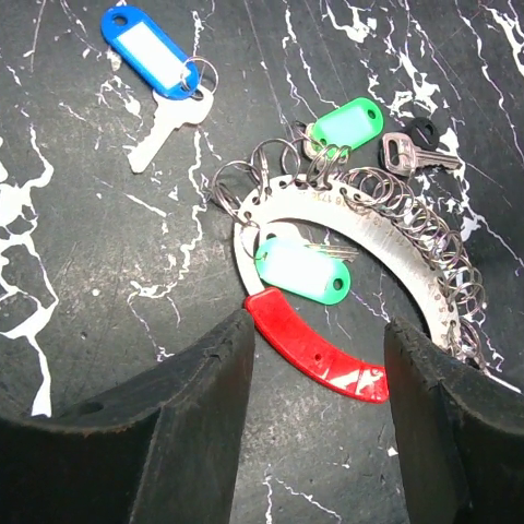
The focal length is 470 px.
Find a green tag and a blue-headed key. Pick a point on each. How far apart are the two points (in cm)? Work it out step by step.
Green tag: pixel (296, 268), depth ~ 21.8 cm
Blue-headed key: pixel (131, 33), depth ~ 20.4 cm
Difference in the image plane ~ 12.5 cm
Depth difference = 21.8 - 20.4 = 1.4 cm
Total distance = sqrt(difference in the image plane**2 + depth difference**2) = sqrt(12.5**2 + 1.4**2) = 12.6 cm
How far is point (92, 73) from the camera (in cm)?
19.8
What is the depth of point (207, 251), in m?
0.205
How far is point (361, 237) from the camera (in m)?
0.238
